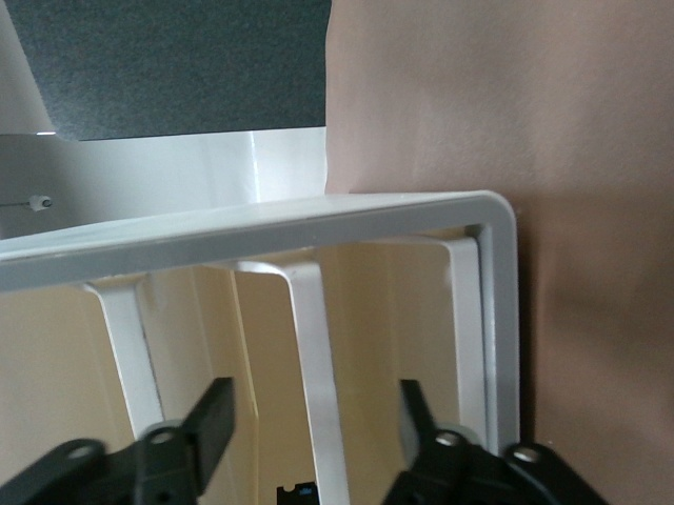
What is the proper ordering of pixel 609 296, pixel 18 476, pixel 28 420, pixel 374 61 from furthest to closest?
pixel 374 61, pixel 28 420, pixel 609 296, pixel 18 476

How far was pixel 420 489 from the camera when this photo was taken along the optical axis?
0.086 meters

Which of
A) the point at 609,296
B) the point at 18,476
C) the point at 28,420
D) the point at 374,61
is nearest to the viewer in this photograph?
the point at 18,476

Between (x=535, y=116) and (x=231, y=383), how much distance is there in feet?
0.520

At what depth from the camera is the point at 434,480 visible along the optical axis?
3.52 inches

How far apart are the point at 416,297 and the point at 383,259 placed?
31mm

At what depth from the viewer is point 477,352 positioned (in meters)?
0.177

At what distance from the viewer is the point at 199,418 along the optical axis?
0.125 m

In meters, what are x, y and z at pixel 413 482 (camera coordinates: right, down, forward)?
(0.016, 0.049, 0.088)

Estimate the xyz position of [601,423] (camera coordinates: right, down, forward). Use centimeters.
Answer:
(9.2, 5.8, 14.2)

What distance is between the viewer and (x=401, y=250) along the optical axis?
0.208 meters

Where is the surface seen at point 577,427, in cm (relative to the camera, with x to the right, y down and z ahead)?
(9.0, 6.5, 15.4)

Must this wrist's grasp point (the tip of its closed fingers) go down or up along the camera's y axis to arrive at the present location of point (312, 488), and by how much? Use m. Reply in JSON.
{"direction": "down", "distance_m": 0.054}

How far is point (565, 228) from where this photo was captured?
0.150 metres

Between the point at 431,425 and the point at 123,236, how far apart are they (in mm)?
136

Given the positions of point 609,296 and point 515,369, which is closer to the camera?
point 609,296

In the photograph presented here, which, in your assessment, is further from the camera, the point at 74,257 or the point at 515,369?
the point at 515,369

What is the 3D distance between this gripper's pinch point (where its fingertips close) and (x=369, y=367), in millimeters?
88

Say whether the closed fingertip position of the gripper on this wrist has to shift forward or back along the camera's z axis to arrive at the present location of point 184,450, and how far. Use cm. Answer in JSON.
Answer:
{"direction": "back", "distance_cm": 5.7}

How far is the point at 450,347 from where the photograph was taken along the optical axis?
183mm

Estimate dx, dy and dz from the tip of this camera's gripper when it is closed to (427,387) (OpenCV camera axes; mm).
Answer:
(54, 4, 40)

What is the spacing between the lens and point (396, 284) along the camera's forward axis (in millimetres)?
219

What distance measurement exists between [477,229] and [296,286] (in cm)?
7.9

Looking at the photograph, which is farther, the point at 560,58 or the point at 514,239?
the point at 514,239

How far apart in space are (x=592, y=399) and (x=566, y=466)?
5.6cm

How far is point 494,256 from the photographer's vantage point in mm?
166

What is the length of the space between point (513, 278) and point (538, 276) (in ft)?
0.033
